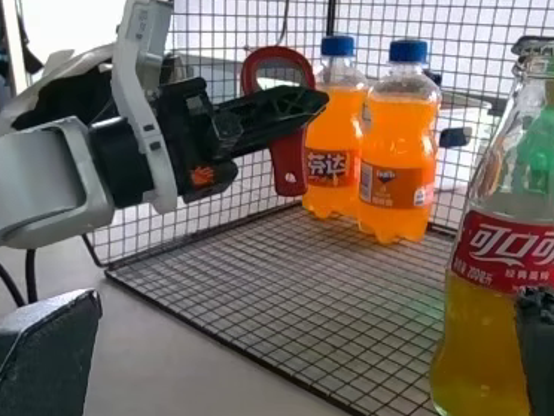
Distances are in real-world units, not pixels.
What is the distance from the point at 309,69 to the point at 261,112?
0.175ft

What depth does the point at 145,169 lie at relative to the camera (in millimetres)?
303

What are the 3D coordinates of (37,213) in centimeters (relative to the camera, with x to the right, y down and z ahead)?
(-11.3, 0.3, 27.3)

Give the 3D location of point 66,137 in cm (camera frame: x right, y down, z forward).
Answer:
(-10.5, -3.5, 29.0)

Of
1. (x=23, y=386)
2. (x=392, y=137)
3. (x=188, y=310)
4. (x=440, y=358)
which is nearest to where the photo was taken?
(x=23, y=386)

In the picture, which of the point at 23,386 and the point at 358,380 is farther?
the point at 358,380

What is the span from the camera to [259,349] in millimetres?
341

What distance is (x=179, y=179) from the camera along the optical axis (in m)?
0.31

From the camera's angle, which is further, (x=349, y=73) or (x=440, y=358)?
(x=349, y=73)

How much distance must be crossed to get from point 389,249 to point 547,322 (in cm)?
39.9

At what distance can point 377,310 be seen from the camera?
1.275 ft

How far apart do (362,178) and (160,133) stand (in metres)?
0.23

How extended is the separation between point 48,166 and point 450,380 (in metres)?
0.22

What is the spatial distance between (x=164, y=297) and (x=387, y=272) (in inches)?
6.61

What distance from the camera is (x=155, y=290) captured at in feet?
1.34

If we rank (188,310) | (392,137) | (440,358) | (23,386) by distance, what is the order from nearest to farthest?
1. (23,386)
2. (440,358)
3. (188,310)
4. (392,137)

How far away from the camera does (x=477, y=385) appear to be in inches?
10.83

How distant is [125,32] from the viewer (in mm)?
305

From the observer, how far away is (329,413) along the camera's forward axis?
29.7 centimetres

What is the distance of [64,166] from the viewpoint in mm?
289

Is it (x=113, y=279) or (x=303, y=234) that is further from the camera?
(x=303, y=234)

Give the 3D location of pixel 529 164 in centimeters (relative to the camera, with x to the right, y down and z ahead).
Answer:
(10.7, -1.8, 25.7)

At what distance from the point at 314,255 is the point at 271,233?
0.188 ft
